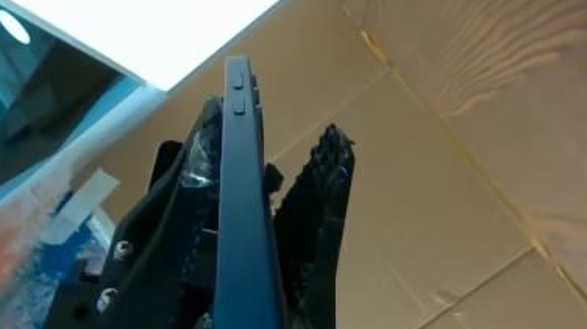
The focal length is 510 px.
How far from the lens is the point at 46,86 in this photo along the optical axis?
93.5 cm

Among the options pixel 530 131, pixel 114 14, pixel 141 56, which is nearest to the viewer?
pixel 530 131

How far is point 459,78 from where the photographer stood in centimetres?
67.3

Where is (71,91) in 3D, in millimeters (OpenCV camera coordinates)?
(-427, -141, 932)

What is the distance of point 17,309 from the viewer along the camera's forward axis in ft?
2.991

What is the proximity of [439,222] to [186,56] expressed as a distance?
0.529 meters

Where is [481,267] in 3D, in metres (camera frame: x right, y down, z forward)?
(0.318, 0.176, 0.902)

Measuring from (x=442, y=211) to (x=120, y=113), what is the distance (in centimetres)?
61.7

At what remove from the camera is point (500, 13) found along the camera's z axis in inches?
18.96

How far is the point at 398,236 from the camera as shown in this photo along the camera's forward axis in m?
0.911

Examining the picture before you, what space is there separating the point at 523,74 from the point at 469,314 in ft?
1.701

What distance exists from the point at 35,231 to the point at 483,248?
0.825 meters

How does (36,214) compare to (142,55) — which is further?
(36,214)

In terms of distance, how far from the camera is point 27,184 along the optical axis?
0.947m

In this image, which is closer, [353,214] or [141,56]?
[141,56]

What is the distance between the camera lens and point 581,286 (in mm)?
841

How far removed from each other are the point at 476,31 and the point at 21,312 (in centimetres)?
90.0

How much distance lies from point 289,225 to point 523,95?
484mm

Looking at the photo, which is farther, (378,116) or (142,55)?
(378,116)

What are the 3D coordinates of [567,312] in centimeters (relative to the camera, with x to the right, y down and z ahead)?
(45.3, 24.8, 89.4)

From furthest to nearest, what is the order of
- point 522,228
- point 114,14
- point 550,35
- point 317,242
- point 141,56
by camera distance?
1. point 522,228
2. point 141,56
3. point 114,14
4. point 550,35
5. point 317,242

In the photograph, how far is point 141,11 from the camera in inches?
26.65

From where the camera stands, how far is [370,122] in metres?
0.919
